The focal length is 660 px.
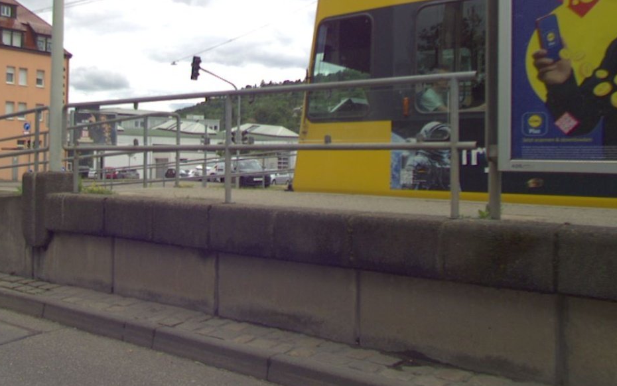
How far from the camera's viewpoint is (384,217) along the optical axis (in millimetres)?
4349

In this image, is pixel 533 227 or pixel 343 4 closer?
pixel 533 227

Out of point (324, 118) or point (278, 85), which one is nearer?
point (278, 85)

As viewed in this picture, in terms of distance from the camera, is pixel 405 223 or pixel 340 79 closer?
pixel 405 223

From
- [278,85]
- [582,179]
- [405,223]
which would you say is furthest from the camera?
[582,179]

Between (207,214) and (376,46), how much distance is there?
311 cm

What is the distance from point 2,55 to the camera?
2177 inches

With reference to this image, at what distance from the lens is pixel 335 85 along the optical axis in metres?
4.73

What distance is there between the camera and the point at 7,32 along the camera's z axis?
55.7 metres

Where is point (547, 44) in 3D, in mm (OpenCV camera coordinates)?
(1342, -844, 4081)

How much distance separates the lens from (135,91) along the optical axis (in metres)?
5.76

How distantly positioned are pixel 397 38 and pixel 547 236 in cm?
371

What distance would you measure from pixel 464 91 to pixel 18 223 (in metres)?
4.59

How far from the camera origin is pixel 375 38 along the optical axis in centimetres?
717

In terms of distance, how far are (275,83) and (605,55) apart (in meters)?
2.12

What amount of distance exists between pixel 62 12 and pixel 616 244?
5179 millimetres

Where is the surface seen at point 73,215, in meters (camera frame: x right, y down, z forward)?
(-2.16, 0.21, 5.87)

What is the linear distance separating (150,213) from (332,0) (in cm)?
349

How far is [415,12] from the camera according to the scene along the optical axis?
7058 mm

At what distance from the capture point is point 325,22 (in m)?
7.63

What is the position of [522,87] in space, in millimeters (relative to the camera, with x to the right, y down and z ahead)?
(1216, -606, 4128)

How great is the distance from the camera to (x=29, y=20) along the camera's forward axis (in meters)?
59.1

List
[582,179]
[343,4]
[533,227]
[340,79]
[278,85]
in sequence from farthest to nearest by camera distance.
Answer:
[343,4] > [582,179] > [278,85] > [340,79] > [533,227]
